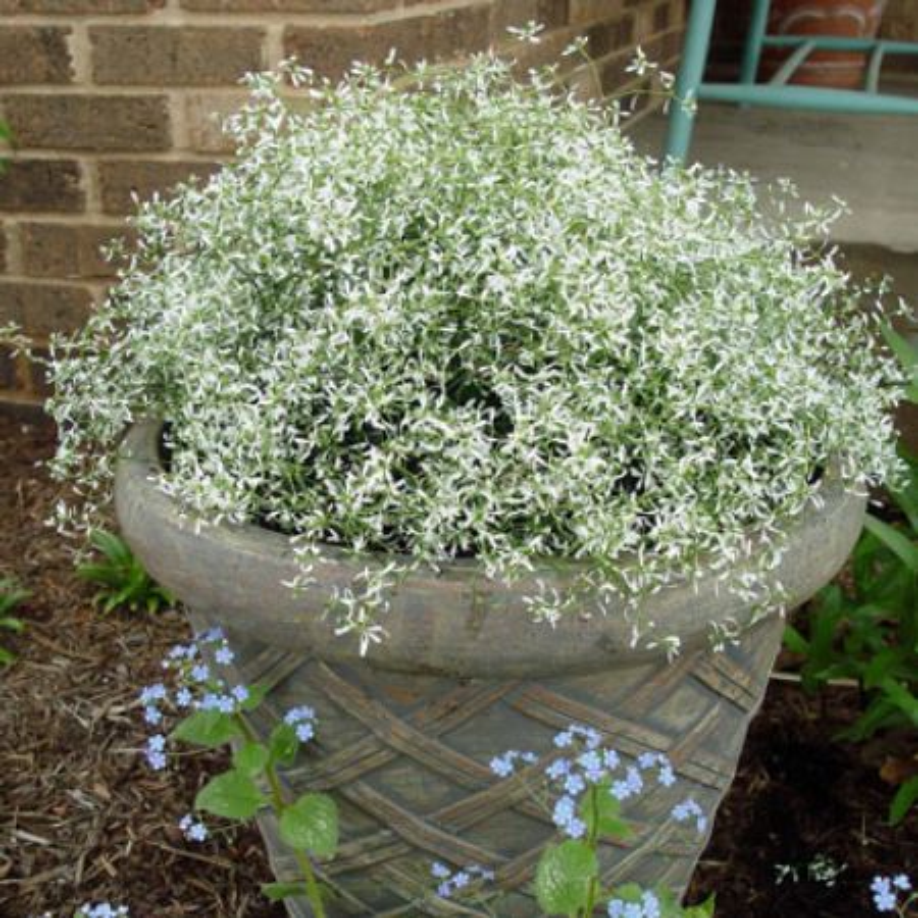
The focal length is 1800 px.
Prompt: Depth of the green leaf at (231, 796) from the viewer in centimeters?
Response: 120.5

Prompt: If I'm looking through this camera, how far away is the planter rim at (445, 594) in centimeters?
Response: 111.7

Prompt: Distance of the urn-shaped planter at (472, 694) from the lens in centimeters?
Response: 117.5

